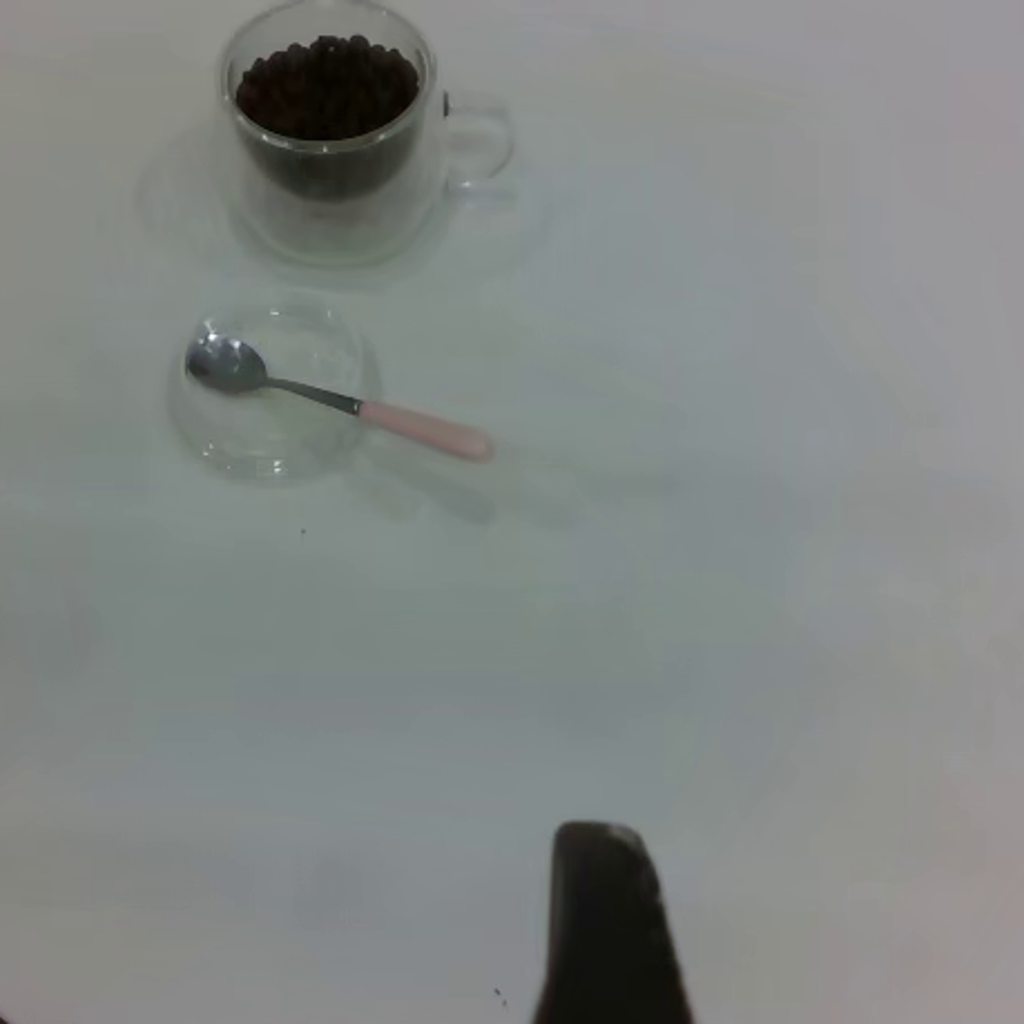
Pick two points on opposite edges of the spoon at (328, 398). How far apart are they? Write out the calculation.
Physical span ≈ 13.3 cm
Edge pixels: (189, 352), (491, 453)
Apparent span = √((491 − 189)² + (453 − 352)²) = 318 px
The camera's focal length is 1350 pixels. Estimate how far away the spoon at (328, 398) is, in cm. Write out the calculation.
Distance = focal length × physical span ÷ apparent span = 1350 × 13.3 ÷ 318 = 56.5 cm
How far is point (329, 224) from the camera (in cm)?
58.3
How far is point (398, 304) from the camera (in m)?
0.577
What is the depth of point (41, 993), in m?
0.447
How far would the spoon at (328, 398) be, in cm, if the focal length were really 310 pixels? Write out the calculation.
Distance = focal length × physical span ÷ apparent span = 310 × 13.3 ÷ 318 = 13.0 cm
